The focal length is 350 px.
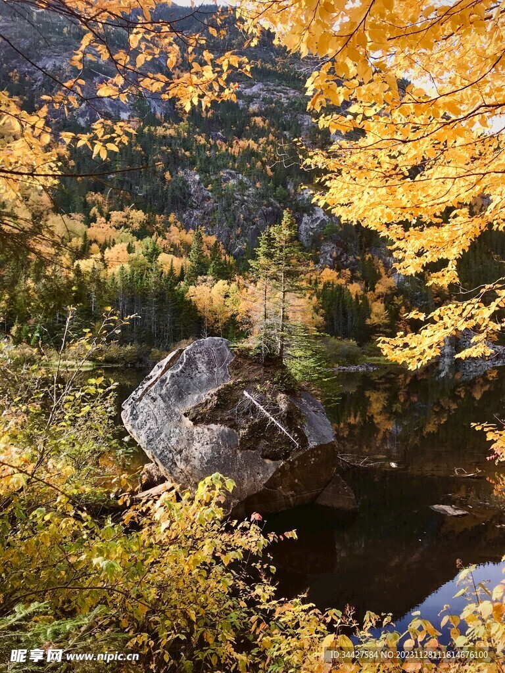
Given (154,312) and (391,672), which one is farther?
(154,312)

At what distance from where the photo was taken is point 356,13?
5.64 ft

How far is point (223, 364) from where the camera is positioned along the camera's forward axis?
39.5 ft

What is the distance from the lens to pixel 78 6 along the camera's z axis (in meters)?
2.06

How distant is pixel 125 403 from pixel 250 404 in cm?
402

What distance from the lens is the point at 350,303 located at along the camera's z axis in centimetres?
6594

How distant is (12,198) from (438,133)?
10.5 feet

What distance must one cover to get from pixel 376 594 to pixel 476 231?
7.24 m

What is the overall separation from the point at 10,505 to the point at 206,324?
43.6 m

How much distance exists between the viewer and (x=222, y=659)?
2969 mm

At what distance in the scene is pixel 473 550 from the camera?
8.44 m

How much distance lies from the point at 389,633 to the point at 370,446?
47.6 feet

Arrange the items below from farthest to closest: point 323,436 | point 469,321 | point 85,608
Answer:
point 323,436
point 469,321
point 85,608

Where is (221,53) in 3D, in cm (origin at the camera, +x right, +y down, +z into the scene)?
(-36, -328, 401)

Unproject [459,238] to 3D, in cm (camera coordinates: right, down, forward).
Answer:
(254, -120, 426)

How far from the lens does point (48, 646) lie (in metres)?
1.82

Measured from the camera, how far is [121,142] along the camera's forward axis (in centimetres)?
385

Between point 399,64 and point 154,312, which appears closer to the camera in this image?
point 399,64

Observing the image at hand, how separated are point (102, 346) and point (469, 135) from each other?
433 centimetres

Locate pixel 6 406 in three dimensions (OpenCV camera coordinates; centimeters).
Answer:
(-382, 109, 538)

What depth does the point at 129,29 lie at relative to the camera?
2.22m

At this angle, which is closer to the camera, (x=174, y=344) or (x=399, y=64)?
(x=399, y=64)

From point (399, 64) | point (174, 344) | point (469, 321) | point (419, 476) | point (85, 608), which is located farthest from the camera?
point (174, 344)
